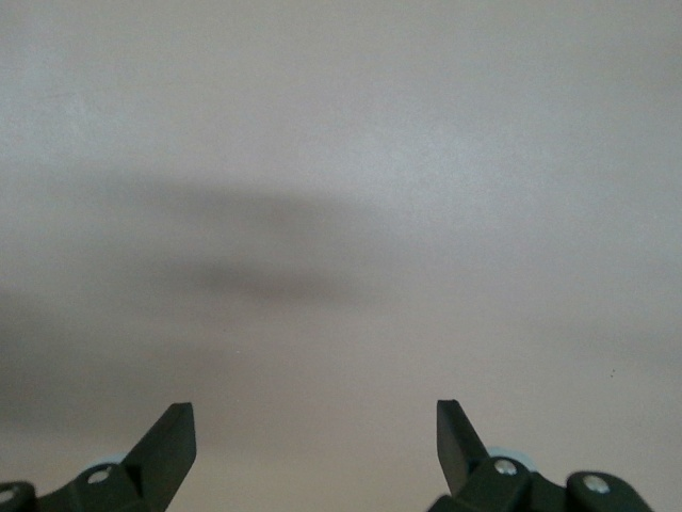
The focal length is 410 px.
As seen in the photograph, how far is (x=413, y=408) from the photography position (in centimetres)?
47.5

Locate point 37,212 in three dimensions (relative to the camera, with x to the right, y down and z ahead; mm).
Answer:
(-331, -48, 441)

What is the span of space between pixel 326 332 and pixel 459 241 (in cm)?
17.7

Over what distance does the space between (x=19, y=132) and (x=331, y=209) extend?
1.103 feet

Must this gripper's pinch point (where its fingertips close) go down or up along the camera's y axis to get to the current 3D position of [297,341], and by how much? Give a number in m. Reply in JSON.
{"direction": "down", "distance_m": 0.035}

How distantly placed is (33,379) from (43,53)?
35.5 centimetres

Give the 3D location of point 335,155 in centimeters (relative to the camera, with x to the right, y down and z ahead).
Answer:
(-0.9, -10.7, 43.0)

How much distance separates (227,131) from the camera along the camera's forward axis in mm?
426

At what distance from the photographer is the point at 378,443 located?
48.3cm

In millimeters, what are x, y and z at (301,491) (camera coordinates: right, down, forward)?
(-51, 280, 492)

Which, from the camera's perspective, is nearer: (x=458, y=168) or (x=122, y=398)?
(x=458, y=168)

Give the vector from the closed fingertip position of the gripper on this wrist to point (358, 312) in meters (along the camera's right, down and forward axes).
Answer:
(0.027, 0.000, 0.294)

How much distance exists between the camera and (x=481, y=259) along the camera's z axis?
447 millimetres

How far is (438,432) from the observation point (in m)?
0.150

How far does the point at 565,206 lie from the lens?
437mm

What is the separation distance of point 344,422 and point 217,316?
0.191m

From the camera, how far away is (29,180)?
1.429 feet

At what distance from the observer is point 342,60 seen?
41.4cm

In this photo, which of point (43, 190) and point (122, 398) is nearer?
point (43, 190)

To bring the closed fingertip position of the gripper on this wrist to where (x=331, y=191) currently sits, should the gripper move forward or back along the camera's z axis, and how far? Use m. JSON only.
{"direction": "forward", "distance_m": 0.273}

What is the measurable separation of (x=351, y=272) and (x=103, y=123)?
302 millimetres

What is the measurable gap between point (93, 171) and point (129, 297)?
14.0 centimetres

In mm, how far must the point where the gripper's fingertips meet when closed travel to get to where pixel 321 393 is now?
324

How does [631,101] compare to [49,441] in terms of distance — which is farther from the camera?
[49,441]

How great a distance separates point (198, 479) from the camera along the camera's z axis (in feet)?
1.603
